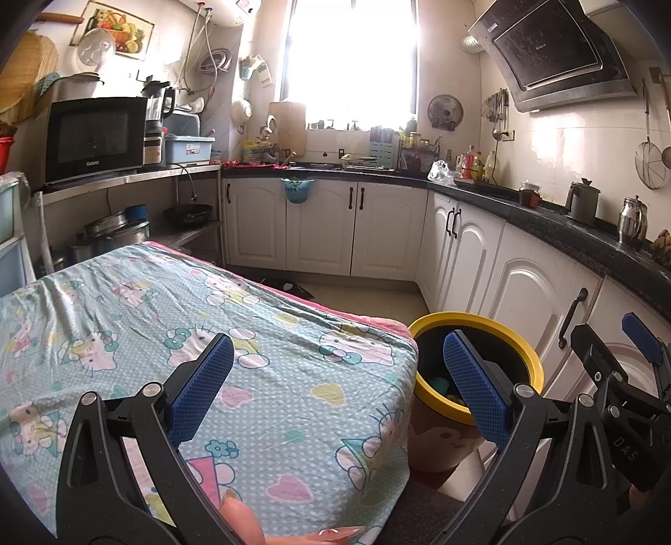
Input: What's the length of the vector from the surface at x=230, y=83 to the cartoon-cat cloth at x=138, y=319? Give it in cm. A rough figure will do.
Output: Around 186 centimeters, point to point.
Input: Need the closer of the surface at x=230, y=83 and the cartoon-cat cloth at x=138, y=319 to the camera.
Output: That's the cartoon-cat cloth at x=138, y=319.
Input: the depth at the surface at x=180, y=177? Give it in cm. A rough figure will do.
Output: Depth: 143 centimeters.
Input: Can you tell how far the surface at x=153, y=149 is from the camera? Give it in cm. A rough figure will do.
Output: That's 82 centimeters.
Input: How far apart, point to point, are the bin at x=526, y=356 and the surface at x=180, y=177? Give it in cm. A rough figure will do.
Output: Around 191 centimeters.
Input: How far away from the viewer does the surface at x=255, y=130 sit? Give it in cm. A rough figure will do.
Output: Maybe 178 centimeters.
